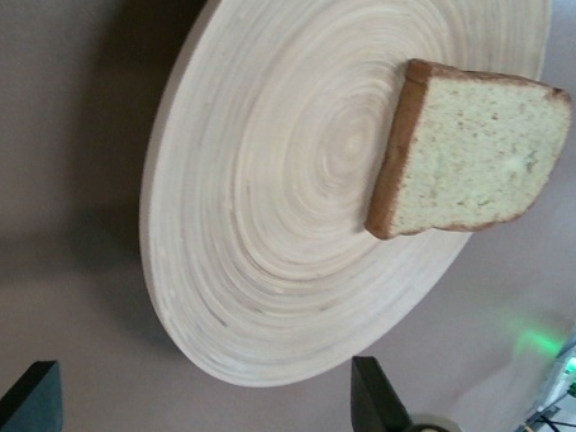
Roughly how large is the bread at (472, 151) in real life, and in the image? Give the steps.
Physical span ~ 11.0 cm
Opposite edges: (451, 230), (494, 73)
Span in pixels = sqrt((494 - 451)**2 + (230 - 73)**2) = 163 px
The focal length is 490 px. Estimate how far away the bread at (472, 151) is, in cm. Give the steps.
Depth = focal length * physical span / span in pixels = 490 * 11.0 / 163 = 33.1 cm
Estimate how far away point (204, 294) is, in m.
0.245
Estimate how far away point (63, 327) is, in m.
0.243
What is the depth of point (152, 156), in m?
0.180
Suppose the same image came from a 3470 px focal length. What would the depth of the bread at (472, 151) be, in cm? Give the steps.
Depth = focal length * physical span / span in pixels = 3470 * 11.0 / 163 = 234.2 cm
